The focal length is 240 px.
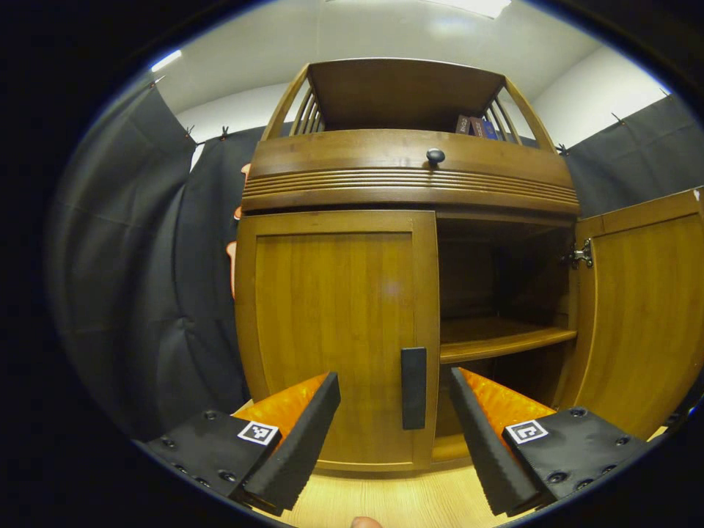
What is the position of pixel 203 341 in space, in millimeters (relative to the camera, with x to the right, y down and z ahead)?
(-654, 360, 807)

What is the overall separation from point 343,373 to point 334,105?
88.4 cm

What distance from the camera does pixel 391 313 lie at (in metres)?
0.292

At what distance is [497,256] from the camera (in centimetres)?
57.5

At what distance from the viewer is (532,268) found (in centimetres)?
40.6

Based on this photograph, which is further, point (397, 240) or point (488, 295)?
point (488, 295)

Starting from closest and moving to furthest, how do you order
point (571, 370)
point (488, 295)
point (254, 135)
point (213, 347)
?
point (571, 370) → point (488, 295) → point (213, 347) → point (254, 135)

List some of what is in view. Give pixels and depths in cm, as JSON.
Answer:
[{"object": "dark upright handle", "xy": [413, 387], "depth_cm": 26.5}, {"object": "inner shelf", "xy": [504, 339], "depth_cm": 30.3}, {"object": "drawer knob", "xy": [435, 155], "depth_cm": 28.3}, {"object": "wooden shoe cabinet", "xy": [409, 176], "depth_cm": 29.8}]

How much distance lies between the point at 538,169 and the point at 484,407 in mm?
417

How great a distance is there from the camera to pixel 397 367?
0.282 meters

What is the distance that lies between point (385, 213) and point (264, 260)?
18.0cm

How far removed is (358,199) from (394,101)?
635mm

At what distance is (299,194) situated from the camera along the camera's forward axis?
1.016ft

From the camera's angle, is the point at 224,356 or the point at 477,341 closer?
the point at 477,341

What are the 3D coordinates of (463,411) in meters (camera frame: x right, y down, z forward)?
(0.056, 0.093, 0.093)

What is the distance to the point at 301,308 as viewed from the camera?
0.301m

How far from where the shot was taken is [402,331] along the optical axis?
289mm

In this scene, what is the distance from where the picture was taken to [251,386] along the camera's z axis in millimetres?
289
